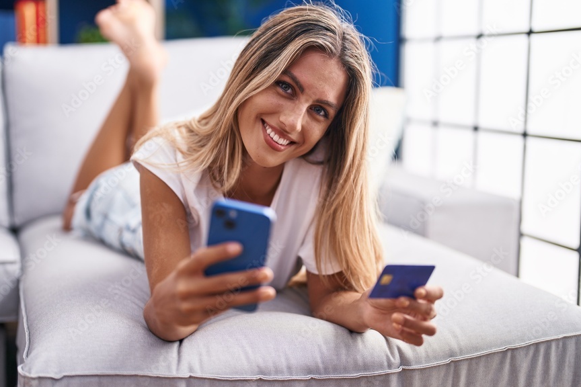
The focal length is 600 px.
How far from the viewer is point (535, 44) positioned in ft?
6.92

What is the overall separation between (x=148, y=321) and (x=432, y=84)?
6.66 feet

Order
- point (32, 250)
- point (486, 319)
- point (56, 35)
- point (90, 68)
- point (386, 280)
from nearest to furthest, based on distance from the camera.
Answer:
1. point (386, 280)
2. point (486, 319)
3. point (32, 250)
4. point (90, 68)
5. point (56, 35)

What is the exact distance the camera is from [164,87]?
2.08 metres

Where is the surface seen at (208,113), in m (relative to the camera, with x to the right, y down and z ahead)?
(-0.18, -0.17, 1.29)

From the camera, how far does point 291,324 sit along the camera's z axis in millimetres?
1140

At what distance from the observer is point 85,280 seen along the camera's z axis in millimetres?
1318

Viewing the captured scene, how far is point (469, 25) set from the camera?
8.23ft

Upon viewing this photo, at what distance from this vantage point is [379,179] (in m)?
1.93

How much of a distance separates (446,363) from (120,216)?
0.92 m

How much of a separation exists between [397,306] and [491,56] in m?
1.58

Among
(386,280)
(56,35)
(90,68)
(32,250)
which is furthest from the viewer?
(56,35)

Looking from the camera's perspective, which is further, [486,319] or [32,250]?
[32,250]

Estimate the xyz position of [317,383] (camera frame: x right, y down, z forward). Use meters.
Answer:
(0.05, 0.34, 1.07)

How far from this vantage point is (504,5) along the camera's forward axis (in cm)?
226

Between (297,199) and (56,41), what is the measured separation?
6.54 feet

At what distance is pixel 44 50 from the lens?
2.04 meters

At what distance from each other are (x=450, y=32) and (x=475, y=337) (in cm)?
181

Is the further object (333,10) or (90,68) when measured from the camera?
(90,68)

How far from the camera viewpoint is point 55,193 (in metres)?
1.99

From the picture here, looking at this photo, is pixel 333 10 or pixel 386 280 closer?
pixel 386 280

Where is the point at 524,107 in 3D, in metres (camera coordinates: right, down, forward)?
(0.83, -0.30, 2.16)

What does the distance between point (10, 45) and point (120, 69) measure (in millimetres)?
372
